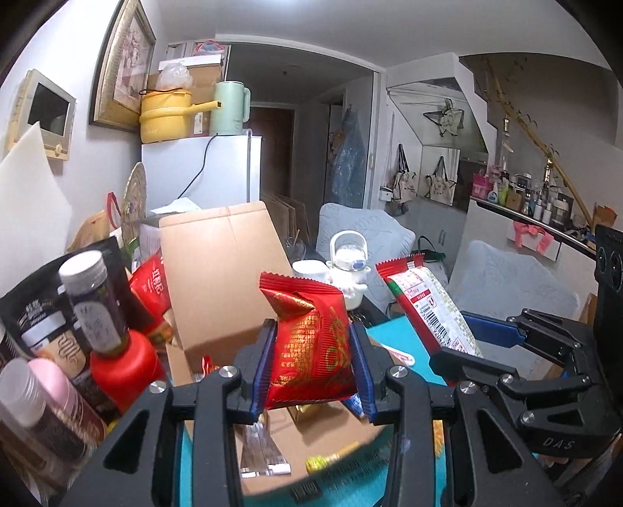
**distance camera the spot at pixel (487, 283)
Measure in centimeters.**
about 58.9 cm

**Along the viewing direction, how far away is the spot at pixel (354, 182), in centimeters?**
about 206.2 cm

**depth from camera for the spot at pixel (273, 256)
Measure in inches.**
about 17.5 in

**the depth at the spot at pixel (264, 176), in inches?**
about 144.0 in

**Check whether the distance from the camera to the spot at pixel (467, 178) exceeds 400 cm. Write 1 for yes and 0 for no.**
0

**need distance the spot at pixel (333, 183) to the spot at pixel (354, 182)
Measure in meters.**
about 0.201 m

